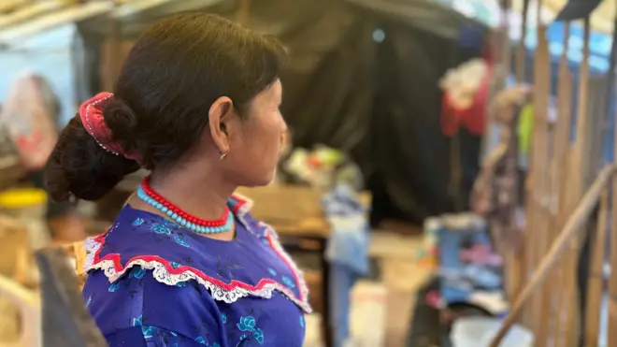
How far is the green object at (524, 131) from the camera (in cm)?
220.7
